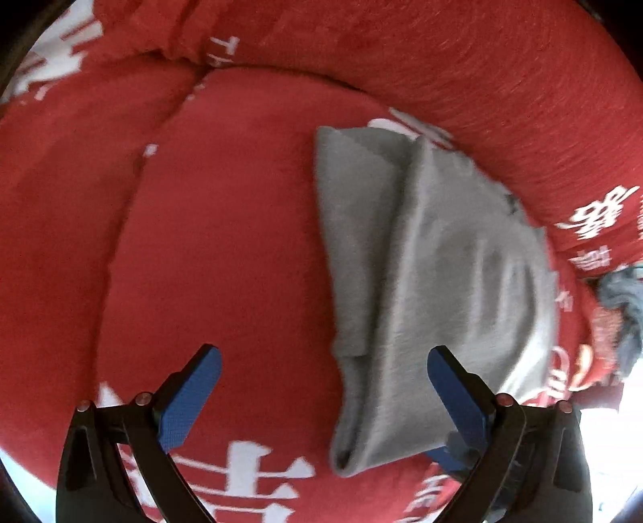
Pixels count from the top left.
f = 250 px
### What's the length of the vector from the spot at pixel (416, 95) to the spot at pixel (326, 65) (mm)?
92 millimeters

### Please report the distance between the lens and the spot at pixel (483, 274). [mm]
206 millimeters

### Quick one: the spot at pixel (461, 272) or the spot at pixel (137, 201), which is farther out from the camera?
the spot at pixel (461, 272)

